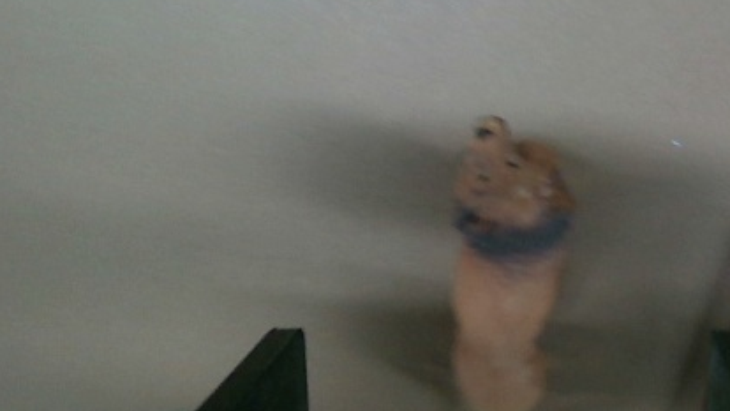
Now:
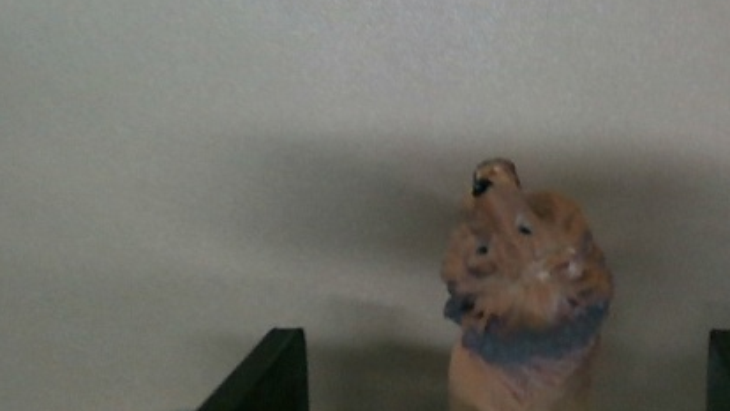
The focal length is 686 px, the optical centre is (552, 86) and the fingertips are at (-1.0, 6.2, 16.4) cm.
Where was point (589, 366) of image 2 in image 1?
[557, 269]
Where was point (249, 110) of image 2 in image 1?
[291, 78]
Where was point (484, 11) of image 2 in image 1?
[478, 4]
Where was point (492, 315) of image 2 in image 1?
[486, 220]
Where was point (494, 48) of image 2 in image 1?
[486, 33]
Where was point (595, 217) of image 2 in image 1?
[563, 163]
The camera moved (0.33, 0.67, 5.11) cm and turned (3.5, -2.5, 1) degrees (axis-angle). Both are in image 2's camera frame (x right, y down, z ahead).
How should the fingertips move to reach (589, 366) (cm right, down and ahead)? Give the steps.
Match in image 1: (557, 269)
Lens distortion: small
Without the rotation = (557, 269) rotated by (-3.5, 2.5, -1) degrees = (591, 315)
Parallax in y = 315 - 366 = -51 px
Pixels from centre = 315 - 86 = 229 px
Depth = (focal length * move down - pixels from centre * move ahead) / parallax = (686 * 0.67 - 229 * 5.11) / (-51) = (459.62 - 1170.19) / (-51) = -710.57 / (-51) = 13.9 cm
Right of the camera = (x - centre x) * depth / focal length = (589 - 552) * 13.9 / 686 = 0.7 cm
Down from the camera = (y - centre y) * depth / focal length = (366 - 86) * 13.9 / 686 = 5.7 cm
From the fingertips = (right, down, depth) - fingertips = (0.7, 5.7, 13.9) - (-1.0, 6.2, 16.4) = (1.7, -0.5, -2.5) cm
If I closed now, would that point be between the fingertips? yes
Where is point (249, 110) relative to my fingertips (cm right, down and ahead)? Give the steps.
Match in image 1: (291, 78)
Lens distortion: small
Without the rotation = (291, 78) rotated by (-3.5, 2.5, -1) degrees = (325, 124)
Parallax in x = 325 - 249 = 76 px
Pixels from centre = 325 - 552 = -227 px
Depth = (focal length * move right - pixels from centre * move ahead) / parallax = (686 * 0.33 - (-227) * 5.11) / 76 = (226.38 - (-1159.97)) / 76 = 1386.35 / 76 = 18.2 cm
Right of the camera = (x - centre x) * depth / focal length = (249 - 552) * 18.2 / 686 = -8.0 cm
Down from the camera = (y - centre y) * depth / focal length = (110 - 86) * 18.2 / 686 = 0.6 cm
From the fingertips = (right, down, depth) - fingertips = (-8.0, 0.6, 18.2) - (-1.0, 6.2, 16.4) = (-7.0, -5.6, 1.8) cm
If I closed now, would that point be between the fingertips? no
